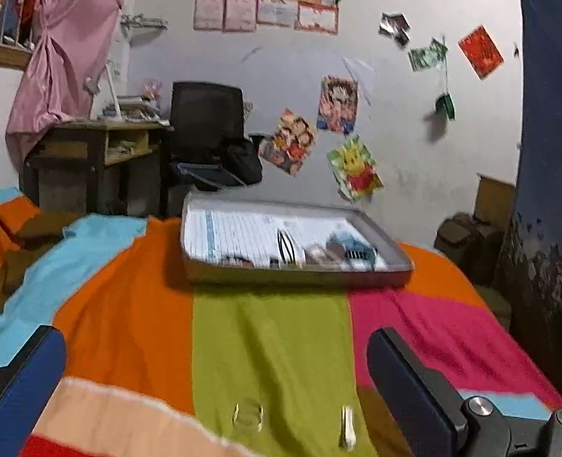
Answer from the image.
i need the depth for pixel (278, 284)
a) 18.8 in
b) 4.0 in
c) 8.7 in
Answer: a
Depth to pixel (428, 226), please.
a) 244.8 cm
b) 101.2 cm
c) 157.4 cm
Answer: a
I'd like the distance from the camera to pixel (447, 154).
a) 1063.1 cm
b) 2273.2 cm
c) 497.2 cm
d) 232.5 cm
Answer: d
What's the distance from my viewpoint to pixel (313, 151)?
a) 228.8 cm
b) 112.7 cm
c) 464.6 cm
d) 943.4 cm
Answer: a
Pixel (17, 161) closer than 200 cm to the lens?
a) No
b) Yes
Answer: b
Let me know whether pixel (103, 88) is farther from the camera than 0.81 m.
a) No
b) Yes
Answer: b
